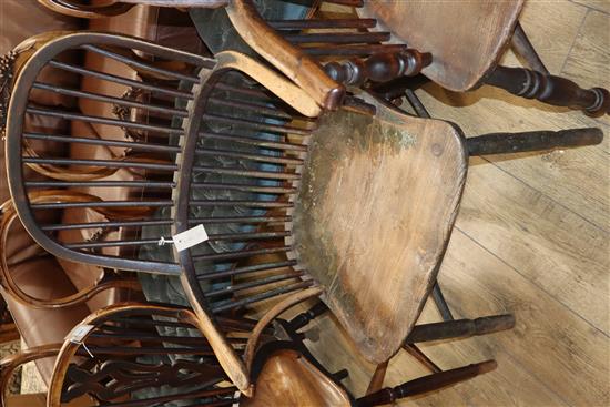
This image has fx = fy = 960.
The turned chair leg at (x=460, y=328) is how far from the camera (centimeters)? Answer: 247.9 centimeters.
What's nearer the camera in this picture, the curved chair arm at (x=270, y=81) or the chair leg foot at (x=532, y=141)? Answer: The curved chair arm.
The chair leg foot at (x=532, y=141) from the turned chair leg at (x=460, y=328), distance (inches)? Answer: 21.1 inches.
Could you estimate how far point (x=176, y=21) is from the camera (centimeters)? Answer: 324.1 centimeters.
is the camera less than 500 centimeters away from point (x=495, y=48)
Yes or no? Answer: Yes.
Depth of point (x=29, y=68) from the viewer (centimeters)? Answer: 205.4 centimeters.
